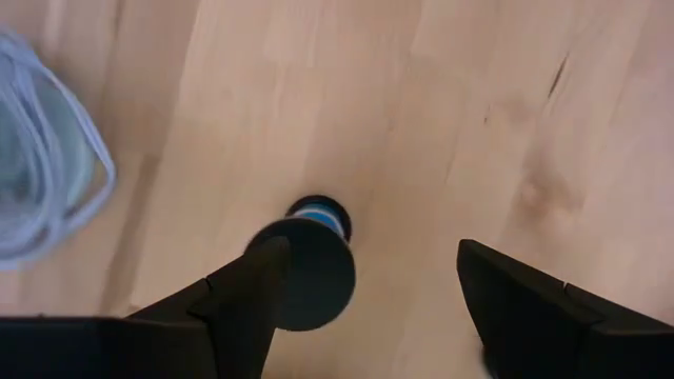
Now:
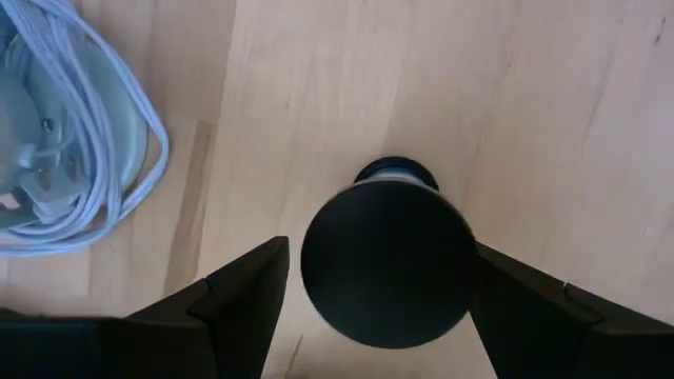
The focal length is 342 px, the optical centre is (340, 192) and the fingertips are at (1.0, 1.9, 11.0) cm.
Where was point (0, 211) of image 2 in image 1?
out of view
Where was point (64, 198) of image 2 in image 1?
[7, 218]
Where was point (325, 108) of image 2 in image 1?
[256, 152]
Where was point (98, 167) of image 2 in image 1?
[45, 191]
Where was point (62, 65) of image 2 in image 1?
[23, 105]
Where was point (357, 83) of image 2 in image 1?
[282, 134]
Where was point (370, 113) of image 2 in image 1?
[292, 158]
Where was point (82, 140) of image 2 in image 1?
[33, 167]
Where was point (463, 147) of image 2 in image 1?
[364, 187]
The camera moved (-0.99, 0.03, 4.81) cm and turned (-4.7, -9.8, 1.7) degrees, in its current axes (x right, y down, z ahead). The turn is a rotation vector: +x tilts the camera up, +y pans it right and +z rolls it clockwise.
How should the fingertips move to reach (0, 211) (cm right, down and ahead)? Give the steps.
In image 1: out of view, so can't triangulate
Depth ≈ 17.2 cm
Right of the camera ≈ -17.3 cm
Down from the camera ≈ 0.9 cm
From the fingertips = (right, down, depth) − fingertips = (-17.3, 0.9, 17.2) − (1.0, 1.9, 11.0) = (-18.3, -1.0, 6.2) cm
Between the fingers? no
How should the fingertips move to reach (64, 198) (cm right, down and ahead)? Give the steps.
In image 1: (7, 218)
Lens distortion: small
With the camera's turn undone = (7, 218) rotated by (4.7, 9.8, -1.7) degrees = (107, 196)
Disparity in x = 107 − 64 = 43 px
Pixels from centre = 107 − 340 = -233 px
Depth = (focal length × move right − pixels from centre × move ahead) ÷ disparity = (342 × (-0.99) − (-233) × 4.81) ÷ 43 = (-338.58 − (-1120.73)) ÷ 43 = 782.15 ÷ 43 = 18.2 cm
Right of the camera ≈ -14.9 cm
Down from the camera ≈ 0.3 cm
From the fingertips = (right, down, depth) − fingertips = (-14.9, 0.3, 18.2) − (1.0, 1.9, 11.0) = (-15.9, -1.6, 7.2) cm
Between the fingers? no
